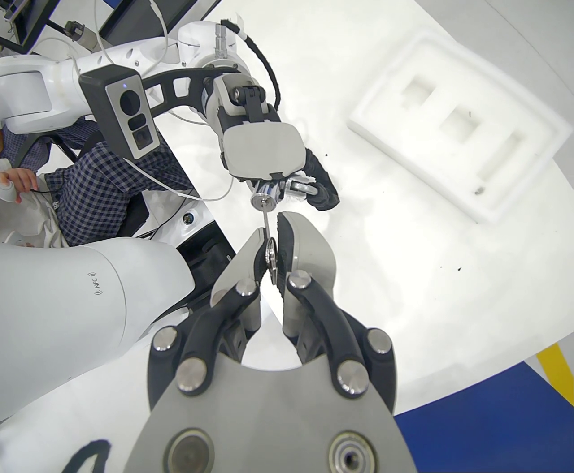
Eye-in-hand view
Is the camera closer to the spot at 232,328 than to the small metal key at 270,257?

yes

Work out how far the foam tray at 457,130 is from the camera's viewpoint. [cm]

34.1 cm

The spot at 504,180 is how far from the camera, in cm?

32.2 cm

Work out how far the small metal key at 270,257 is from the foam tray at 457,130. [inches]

16.7 in

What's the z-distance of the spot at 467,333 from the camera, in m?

0.378 m

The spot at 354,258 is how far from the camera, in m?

0.436 m

